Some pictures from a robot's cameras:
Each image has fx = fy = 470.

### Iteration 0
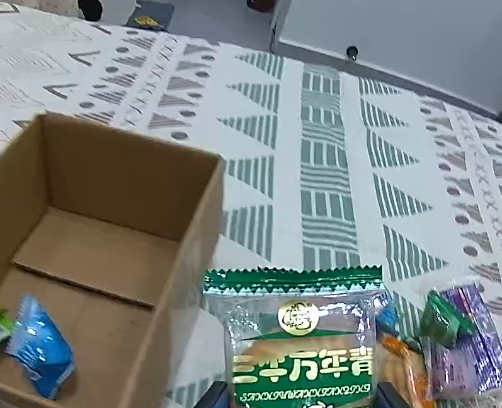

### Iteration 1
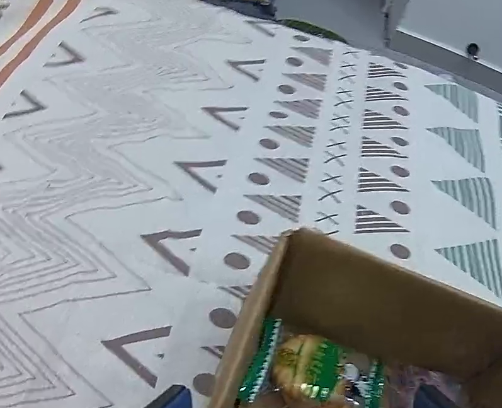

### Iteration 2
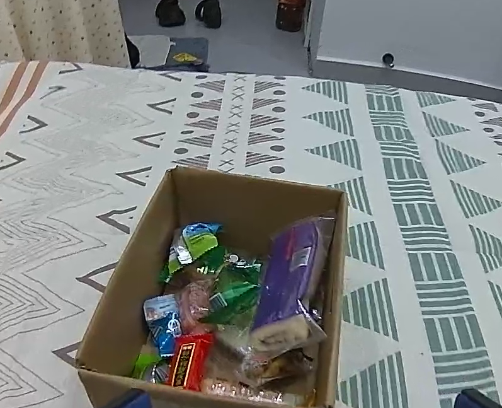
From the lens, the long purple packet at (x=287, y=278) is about 339 millimeters away.
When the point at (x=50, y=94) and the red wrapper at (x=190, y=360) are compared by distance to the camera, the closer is the red wrapper at (x=190, y=360).
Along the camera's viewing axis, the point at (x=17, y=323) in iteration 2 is 384 millimeters out.
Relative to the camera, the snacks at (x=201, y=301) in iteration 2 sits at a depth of 360 millimeters.
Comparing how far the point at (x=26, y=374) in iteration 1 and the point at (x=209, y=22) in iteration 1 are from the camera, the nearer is the point at (x=26, y=374) in iteration 1.
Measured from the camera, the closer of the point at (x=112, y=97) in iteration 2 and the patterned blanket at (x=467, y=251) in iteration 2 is the patterned blanket at (x=467, y=251) in iteration 2.
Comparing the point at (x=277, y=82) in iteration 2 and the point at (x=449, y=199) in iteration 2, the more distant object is the point at (x=277, y=82) in iteration 2.
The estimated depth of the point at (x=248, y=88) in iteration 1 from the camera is 477 millimeters.
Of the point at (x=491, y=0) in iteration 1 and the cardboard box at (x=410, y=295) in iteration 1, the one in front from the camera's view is the cardboard box at (x=410, y=295) in iteration 1.
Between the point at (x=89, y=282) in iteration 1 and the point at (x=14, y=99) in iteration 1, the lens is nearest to the point at (x=89, y=282) in iteration 1.
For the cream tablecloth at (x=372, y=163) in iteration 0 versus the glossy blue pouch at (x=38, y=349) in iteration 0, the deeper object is the cream tablecloth.
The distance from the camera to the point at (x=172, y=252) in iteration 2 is 395 millimeters.
